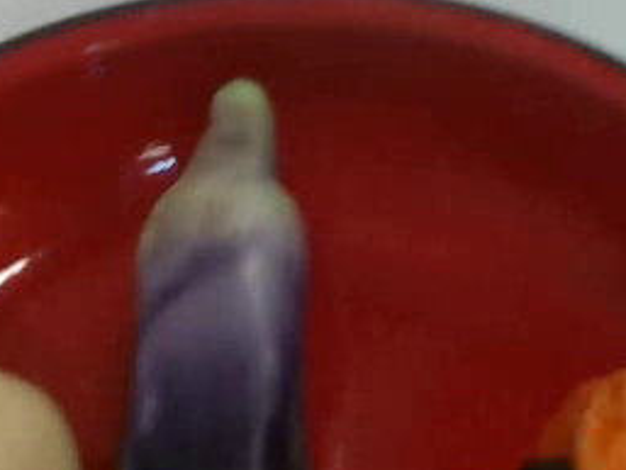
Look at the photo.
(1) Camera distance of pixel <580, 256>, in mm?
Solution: 272 mm
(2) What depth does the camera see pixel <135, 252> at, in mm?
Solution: 293 mm
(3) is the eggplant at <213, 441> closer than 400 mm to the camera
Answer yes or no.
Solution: yes
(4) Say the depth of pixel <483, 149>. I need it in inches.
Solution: 10.9 in
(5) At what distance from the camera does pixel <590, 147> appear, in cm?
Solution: 26.4 cm
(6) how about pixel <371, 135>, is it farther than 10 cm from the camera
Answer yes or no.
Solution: yes
